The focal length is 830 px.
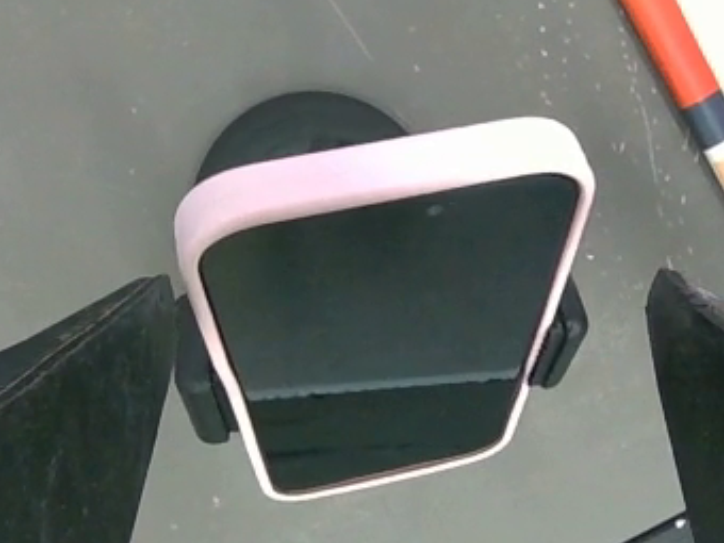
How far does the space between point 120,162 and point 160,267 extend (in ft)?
0.167

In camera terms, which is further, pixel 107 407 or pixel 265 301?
pixel 265 301

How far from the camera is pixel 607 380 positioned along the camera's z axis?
0.407 meters

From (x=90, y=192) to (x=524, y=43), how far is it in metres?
0.216

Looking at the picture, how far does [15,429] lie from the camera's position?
95 millimetres

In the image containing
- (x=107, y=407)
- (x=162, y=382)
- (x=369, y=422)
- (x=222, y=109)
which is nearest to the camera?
(x=107, y=407)

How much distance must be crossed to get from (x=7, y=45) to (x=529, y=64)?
0.243m

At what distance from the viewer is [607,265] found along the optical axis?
1.328 ft

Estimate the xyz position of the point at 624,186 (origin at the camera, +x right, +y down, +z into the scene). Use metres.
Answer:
(0.130, -0.042, 0.404)

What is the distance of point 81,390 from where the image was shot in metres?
0.112

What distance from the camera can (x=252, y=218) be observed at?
143 mm

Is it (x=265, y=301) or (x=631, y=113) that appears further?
(x=631, y=113)

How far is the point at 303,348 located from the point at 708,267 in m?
0.294

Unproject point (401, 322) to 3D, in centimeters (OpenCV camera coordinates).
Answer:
(0.9, 1.1, 18.0)

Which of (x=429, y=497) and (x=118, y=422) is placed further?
(x=429, y=497)

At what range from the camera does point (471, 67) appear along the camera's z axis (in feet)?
1.293

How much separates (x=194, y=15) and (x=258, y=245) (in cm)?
26.5

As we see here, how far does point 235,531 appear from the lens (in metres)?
0.392

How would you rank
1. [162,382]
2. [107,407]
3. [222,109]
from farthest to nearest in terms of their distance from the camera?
[222,109], [162,382], [107,407]

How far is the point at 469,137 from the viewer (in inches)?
5.72

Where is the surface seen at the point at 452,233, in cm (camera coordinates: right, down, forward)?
(1.7, -0.7, 15.5)

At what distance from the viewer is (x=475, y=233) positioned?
6.18 inches

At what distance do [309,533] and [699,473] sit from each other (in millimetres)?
295
